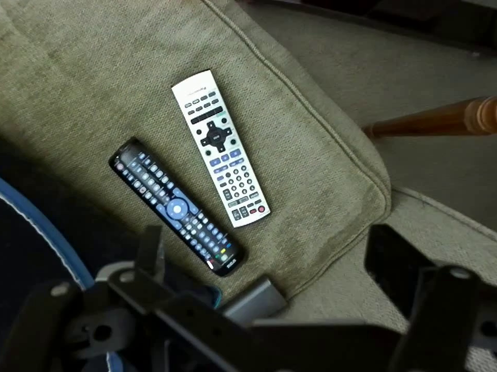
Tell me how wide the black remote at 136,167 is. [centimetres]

around 4.3 cm

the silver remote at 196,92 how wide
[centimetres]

around 4.9 cm

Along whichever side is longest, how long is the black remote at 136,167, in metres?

around 0.205 m

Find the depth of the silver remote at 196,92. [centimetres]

around 44.2 cm

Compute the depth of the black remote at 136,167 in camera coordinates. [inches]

around 17.8 in

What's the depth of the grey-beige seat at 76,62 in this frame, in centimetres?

around 47.1 cm

